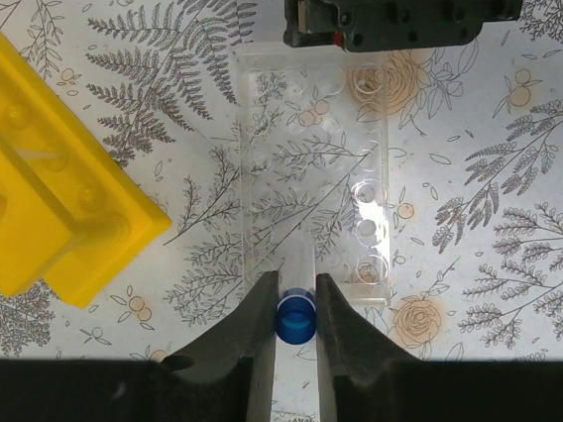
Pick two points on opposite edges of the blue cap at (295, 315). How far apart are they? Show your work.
Physical size ≈ 1.8 cm
Opposite edges: (295, 288), (295, 344)
Size in pixels = 344 − 288 = 56 px
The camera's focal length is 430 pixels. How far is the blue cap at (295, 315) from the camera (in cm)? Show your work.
Depth = focal length × physical size ÷ size in pixels = 430 × 1.8 ÷ 56 = 13.8 cm
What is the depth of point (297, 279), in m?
0.231
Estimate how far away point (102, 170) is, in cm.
23.8
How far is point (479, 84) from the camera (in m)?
0.237
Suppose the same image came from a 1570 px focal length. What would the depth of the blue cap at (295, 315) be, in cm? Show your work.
Depth = focal length × physical size ÷ size in pixels = 1570 × 1.8 ÷ 56 = 50.5 cm
